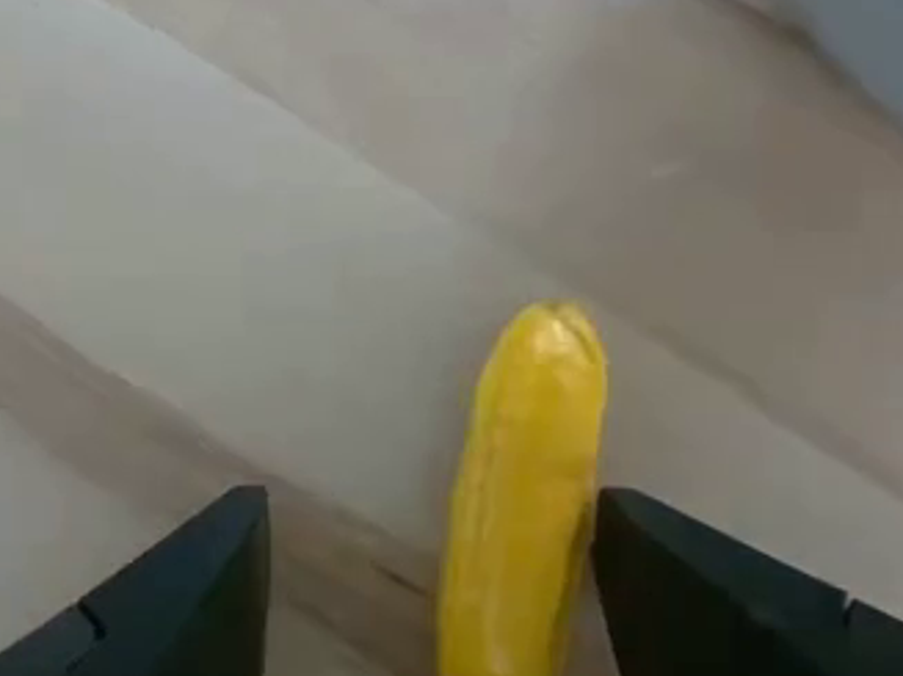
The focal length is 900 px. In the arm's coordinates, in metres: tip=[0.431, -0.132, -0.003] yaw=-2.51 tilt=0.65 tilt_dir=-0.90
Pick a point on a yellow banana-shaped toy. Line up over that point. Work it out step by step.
Yellow banana-shaped toy: pixel (526, 484)
Where the gripper would land: (459, 522)
Error right in the image ≈ 0.007 m
Error up in the image ≈ 0.003 m
Image right, in the arm's axes = (cos(yaw), sin(yaw)) = (cos(-2.51), sin(-2.51)) = (-0.807, -0.590)
Image up, in the arm's axes = (-sin(yaw), cos(yaw)) = (0.590, -0.807)
Move = error right × image right + error up × image up = 0.007 × (-0.807, -0.590) + 0.003 × (0.590, -0.807) = (-0.004, -0.007) m
New position = tip + move = (0.431, -0.132) + (-0.004, -0.007) = (0.427, -0.139) m
Distance to move = √((-0.004)² + (-0.007)²) = 0.008 m
Lined up already (within 0.02 m)? 0.008 < 0.02, so yes
